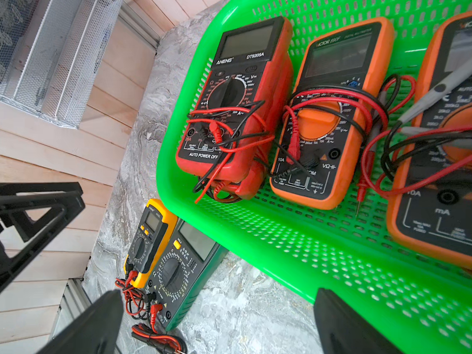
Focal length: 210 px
Suppose the frame gets spun around a half turn. Would the red multimeter at [249, 76] then be to the right or left of the orange multimeter at [347, 57]?
right
Suppose someone exchanges the positions of the red multimeter at [249, 76] and the orange multimeter at [347, 57]; where would the orange multimeter at [347, 57] sit relative to the red multimeter at [249, 76] in the photo, left or right?
left
